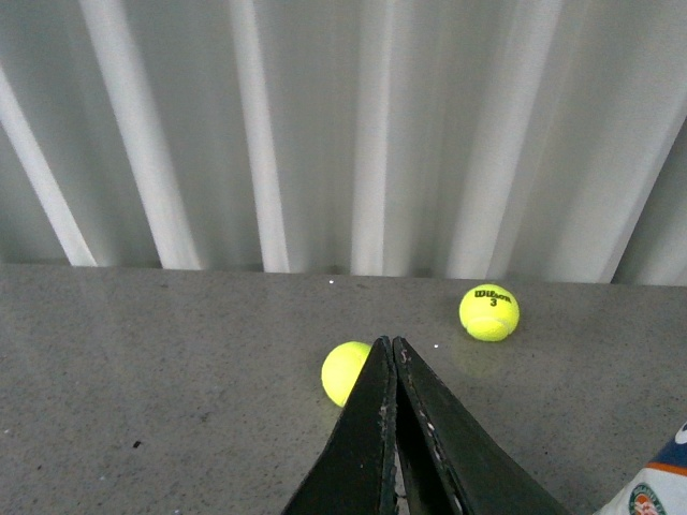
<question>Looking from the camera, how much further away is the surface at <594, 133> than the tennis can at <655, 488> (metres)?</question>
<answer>0.272</answer>
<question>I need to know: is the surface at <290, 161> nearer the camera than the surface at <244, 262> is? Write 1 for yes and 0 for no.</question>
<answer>1</answer>
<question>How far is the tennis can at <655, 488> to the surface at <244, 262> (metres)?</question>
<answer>0.554</answer>
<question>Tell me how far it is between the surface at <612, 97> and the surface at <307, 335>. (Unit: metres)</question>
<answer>0.457</answer>
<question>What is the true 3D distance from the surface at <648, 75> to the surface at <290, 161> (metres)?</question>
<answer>0.420</answer>
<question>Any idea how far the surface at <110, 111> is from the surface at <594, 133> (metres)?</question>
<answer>0.595</answer>
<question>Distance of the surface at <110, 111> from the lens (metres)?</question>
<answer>0.523</answer>
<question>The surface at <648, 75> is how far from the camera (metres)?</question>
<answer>0.472</answer>
